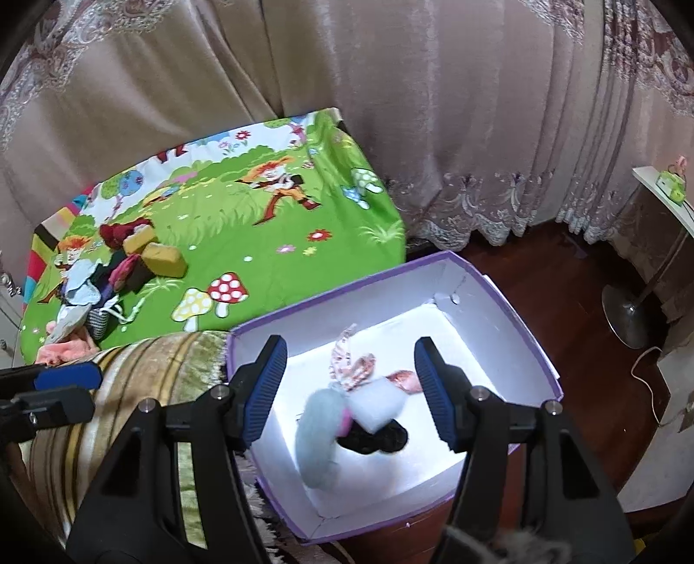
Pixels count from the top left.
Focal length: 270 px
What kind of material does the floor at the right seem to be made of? Dark reddish-brown wood
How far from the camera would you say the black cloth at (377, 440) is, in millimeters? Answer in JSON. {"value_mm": 250}
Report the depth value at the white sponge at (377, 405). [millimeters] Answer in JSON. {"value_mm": 248}
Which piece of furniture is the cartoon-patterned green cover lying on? A bed or similar surface
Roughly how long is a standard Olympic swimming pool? 50 metres
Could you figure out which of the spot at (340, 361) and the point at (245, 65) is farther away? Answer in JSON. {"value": "point at (245, 65)"}
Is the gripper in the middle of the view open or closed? Open
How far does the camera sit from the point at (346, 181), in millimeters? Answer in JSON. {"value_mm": 460}
